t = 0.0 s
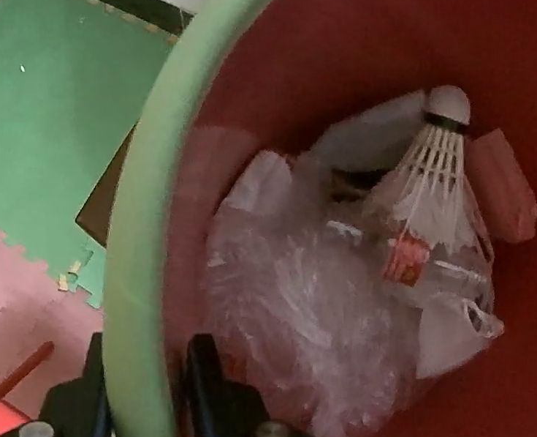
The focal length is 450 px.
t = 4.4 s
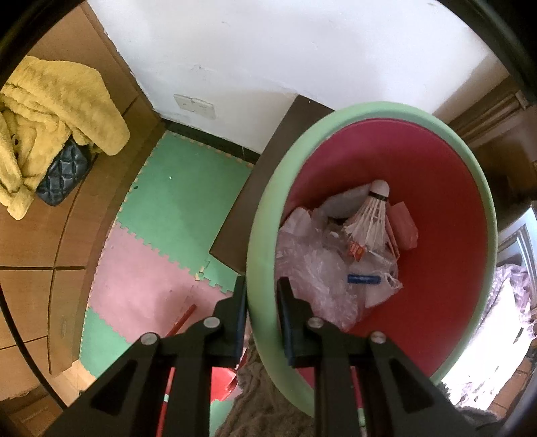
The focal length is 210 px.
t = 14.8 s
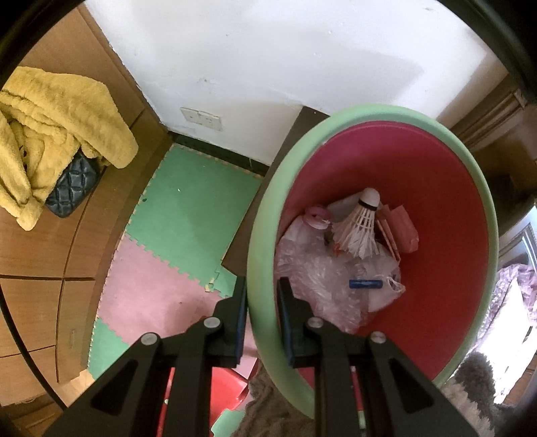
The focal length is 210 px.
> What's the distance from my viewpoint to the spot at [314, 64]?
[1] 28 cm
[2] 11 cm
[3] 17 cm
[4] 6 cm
[1]
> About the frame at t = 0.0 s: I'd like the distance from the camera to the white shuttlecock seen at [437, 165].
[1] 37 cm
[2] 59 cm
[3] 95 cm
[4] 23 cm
[4]
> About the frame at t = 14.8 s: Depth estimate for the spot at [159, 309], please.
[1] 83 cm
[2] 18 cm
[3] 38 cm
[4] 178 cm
[1]
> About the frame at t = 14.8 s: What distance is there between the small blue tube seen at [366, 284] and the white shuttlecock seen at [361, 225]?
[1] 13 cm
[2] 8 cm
[2]
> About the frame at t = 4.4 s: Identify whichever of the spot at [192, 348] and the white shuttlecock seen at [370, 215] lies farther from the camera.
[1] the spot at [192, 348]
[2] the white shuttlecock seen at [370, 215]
[2]
